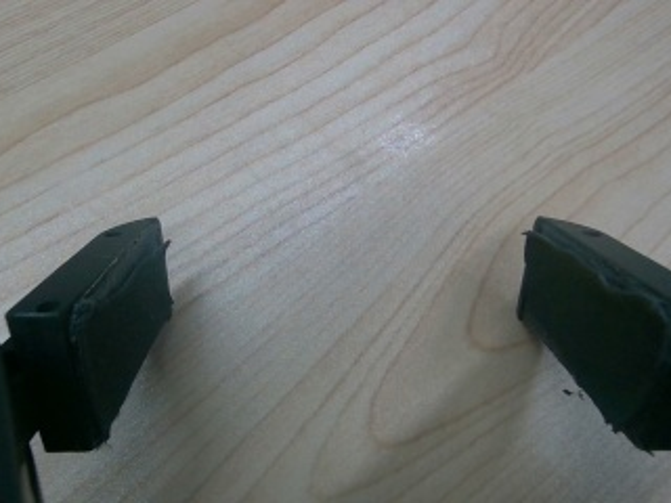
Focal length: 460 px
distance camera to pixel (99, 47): 14.0 cm.
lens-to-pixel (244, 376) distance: 10.4 cm.
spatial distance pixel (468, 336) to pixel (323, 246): 4.1 cm.
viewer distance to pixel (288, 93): 13.5 cm.
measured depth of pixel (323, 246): 11.7 cm.
